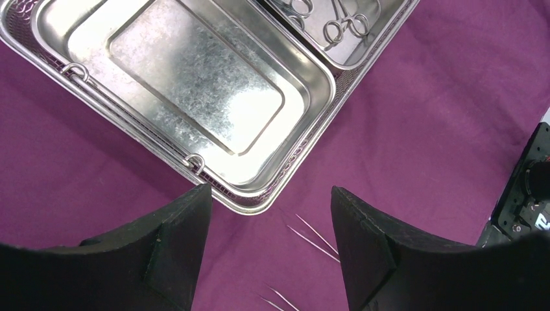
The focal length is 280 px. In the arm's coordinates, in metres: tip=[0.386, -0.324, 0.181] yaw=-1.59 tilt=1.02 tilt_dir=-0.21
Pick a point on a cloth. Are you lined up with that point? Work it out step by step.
Cloth: pixel (423, 142)
Going straight down, the gripper lands at: (238, 191)
Offset right in the image ≈ 0.264 m
Offset up in the image ≈ 0.066 m
Image right, in the arm's axes = (cos(yaw), sin(yaw)) = (cos(-1.59), sin(-1.59)) = (-0.019, -1.000)
Image up, in the arm's axes = (-sin(yaw), cos(yaw)) = (1.000, -0.019)
Move = offset right × image right + offset up × image up = 0.264 × (-0.019, -1.000) + 0.066 × (1.000, -0.019) = (0.061, -0.265) m
Target = tip + move = (0.386, -0.324) + (0.061, -0.265) = (0.447, -0.589) m
Distance to move = √(0.061² + (-0.265)²) = 0.272 m
Lined up (within 0.02 m)? 0.272 ≥ 0.02, so no
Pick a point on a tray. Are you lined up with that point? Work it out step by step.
Tray: pixel (344, 55)
Going straight down, the gripper lands at: (238, 191)
Offset right in the image ≈ 0.139 m
Offset up in the image ≈ 0.169 m
Image right, in the arm's axes = (cos(yaw), sin(yaw)) = (cos(-1.59), sin(-1.59)) = (-0.019, -1.000)
Image up, in the arm's axes = (-sin(yaw), cos(yaw)) = (1.000, -0.019)
Move = offset right × image right + offset up × image up = 0.139 × (-0.019, -1.000) + 0.169 × (1.000, -0.019) = (0.166, -0.142) m
Target = tip + move = (0.386, -0.324) + (0.166, -0.142) = (0.552, -0.466) m
Distance to move = √(0.166² + (-0.142)²) = 0.218 m
Lined up (within 0.02 m)? 0.218 ≥ 0.02, so no
